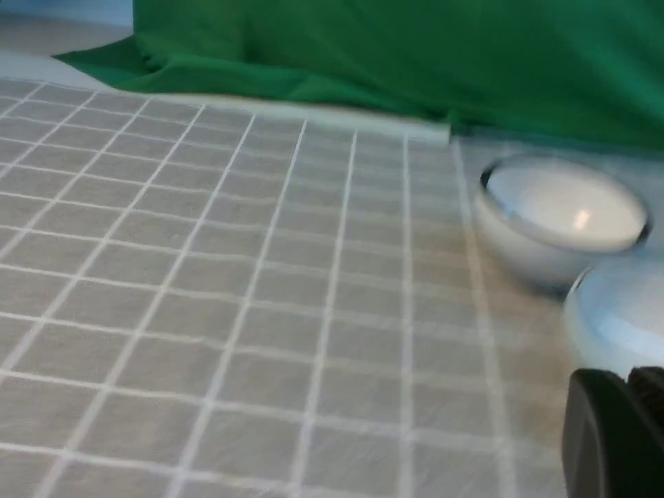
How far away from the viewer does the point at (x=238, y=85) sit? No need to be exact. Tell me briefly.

It's 60 centimetres away.

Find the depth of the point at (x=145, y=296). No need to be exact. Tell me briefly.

Around 35 centimetres.

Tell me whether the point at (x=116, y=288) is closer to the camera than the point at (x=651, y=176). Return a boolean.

true

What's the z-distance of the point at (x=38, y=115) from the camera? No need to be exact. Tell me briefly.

The point at (x=38, y=115) sits about 52 centimetres away.

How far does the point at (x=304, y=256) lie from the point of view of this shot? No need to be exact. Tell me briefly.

40 centimetres.

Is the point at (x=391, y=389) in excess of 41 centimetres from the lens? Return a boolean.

false

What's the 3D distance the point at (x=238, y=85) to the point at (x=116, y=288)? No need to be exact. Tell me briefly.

About 30 centimetres apart.

